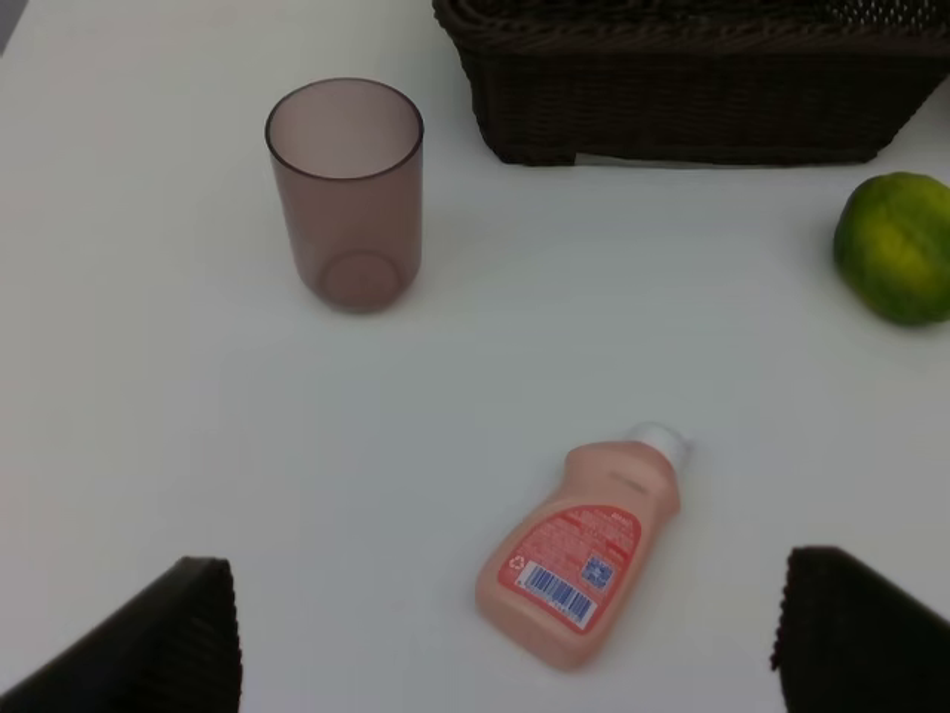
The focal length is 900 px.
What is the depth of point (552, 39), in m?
0.44
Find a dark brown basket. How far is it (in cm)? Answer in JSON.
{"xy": [769, 82], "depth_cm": 47.3}
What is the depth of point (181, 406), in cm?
42.7
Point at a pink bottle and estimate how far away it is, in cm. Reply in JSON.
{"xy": [555, 585], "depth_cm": 35.3}
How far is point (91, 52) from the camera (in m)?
0.57
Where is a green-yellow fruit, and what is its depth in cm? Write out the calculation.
Pixel: (892, 236)
Edges: (892, 174), (892, 320)
Size in the image = 320 − 174 = 146 px
True size ≈ 7.5 cm
Distance from the camera = focal length × true size ÷ size in the image = 900 × 7.5 ÷ 146 = 46.2 cm
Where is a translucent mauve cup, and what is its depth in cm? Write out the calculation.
Pixel: (345, 137)
Edges: (344, 79), (344, 309)
Size in the image = 309 − 79 = 230 px
True size ≈ 11.1 cm
Distance from the camera = focal length × true size ÷ size in the image = 900 × 11.1 ÷ 230 = 43.4 cm
